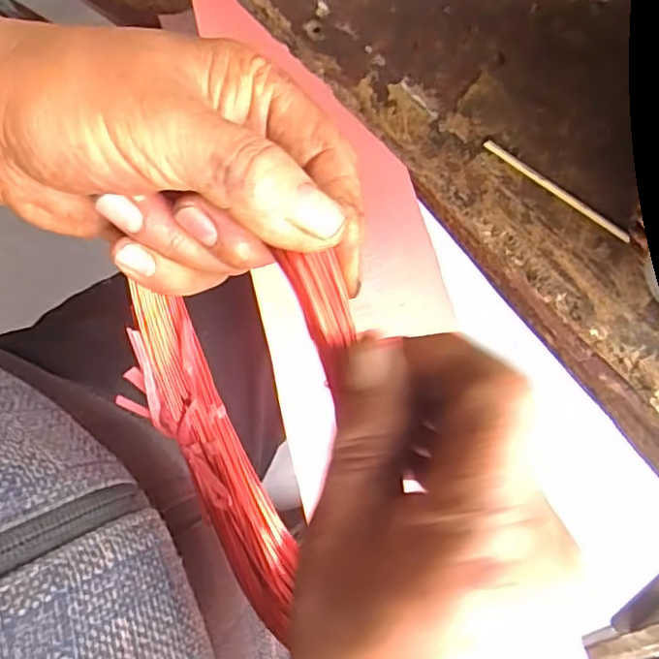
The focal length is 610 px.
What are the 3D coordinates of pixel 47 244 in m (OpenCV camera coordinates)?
(-0.196, -0.059, 0.422)

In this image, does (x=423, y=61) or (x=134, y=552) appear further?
(x=423, y=61)

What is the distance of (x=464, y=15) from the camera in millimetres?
338

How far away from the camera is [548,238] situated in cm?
30.6

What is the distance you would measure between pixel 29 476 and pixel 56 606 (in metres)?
0.036

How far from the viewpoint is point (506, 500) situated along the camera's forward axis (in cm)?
15.0

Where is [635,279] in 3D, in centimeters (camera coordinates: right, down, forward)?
(15.2, -2.5, 30.1)

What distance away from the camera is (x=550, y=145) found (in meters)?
0.321

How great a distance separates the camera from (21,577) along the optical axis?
0.513 feet

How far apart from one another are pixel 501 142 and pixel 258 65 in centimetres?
15.9

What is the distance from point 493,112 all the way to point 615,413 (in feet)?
0.801

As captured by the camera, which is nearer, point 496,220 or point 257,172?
point 257,172

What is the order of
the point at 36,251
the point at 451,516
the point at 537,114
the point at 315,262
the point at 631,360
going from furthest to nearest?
the point at 36,251
the point at 537,114
the point at 631,360
the point at 315,262
the point at 451,516

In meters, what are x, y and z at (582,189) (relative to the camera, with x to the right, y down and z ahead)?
(0.130, -0.072, 0.311)

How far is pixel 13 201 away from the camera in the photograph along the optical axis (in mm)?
214

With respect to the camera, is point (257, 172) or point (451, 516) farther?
point (257, 172)

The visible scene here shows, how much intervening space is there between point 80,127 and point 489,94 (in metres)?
0.228

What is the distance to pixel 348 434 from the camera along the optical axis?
0.181m

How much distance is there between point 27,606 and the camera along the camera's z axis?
0.155 metres

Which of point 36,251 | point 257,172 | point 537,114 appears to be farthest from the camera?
point 36,251

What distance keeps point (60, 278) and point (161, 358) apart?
0.724 ft

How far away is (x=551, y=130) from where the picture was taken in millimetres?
324

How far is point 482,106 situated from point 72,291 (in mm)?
311
